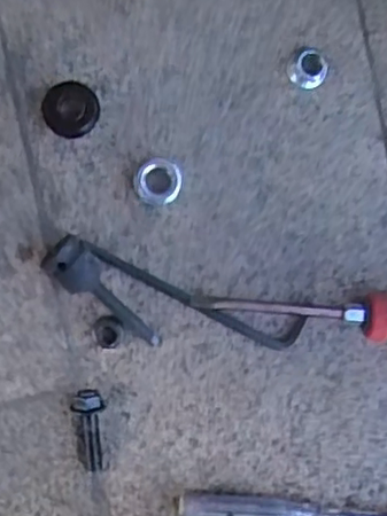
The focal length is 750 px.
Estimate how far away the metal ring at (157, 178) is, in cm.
41.8
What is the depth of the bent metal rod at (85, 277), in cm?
41.3
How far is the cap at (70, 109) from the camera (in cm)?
41.3
